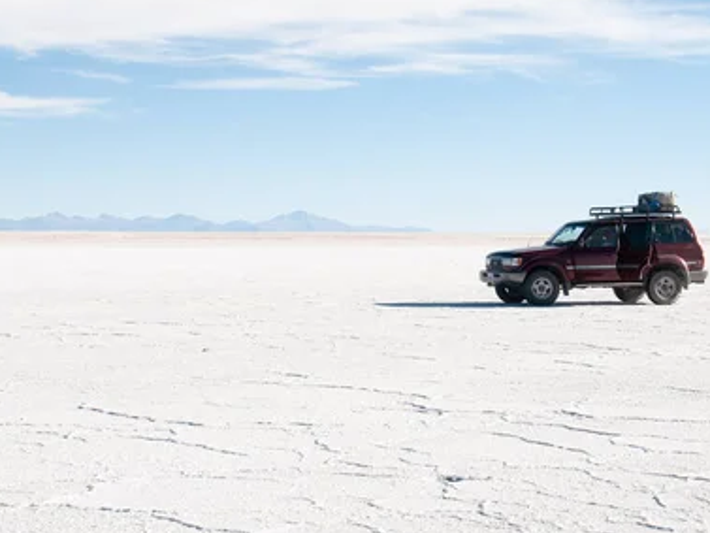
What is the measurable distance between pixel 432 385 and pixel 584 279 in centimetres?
1216

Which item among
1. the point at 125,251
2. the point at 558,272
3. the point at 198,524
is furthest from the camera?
the point at 125,251

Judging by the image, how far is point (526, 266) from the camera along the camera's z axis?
2422 cm

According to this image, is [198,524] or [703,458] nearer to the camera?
[198,524]

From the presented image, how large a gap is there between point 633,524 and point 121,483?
319 cm

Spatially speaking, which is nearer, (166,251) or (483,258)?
(483,258)

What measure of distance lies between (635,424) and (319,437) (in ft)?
8.67

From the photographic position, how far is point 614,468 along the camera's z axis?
28.7ft

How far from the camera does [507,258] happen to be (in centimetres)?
2451

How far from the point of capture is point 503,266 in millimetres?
24369

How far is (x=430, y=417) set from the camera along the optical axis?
35.5 ft

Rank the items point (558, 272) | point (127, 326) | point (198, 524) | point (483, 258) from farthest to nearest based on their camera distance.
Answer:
point (483, 258) → point (558, 272) → point (127, 326) → point (198, 524)

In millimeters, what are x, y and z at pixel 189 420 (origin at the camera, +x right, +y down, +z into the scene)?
(-1376, 1282, 10669)

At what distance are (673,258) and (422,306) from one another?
16.0 feet

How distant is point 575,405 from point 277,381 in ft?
10.3

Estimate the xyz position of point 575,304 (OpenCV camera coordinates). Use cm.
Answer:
(432, 74, 2535)

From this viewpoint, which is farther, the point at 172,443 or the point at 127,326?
the point at 127,326

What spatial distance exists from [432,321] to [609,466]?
1185 cm

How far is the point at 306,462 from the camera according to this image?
29.0 feet

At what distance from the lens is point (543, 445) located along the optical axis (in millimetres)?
9560

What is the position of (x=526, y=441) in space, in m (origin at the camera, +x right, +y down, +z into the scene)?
(1.28, 1.31, 9.71)

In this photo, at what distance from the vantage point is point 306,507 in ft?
24.6

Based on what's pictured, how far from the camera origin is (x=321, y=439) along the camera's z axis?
9.73 metres
